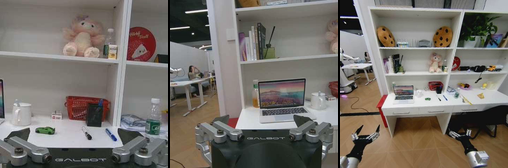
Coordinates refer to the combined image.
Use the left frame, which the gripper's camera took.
Please work out how wide the white mug seen at [21, 114] is. Say it as you would aloud.
Nine centimetres.

The black marker seen at [86, 133] or the red basket seen at [82, 106]: which one is farther away from the camera?
The red basket.

Quick one: depth of the white mug seen at [21, 114]? Say it as you would aloud.
Eighty-four centimetres.

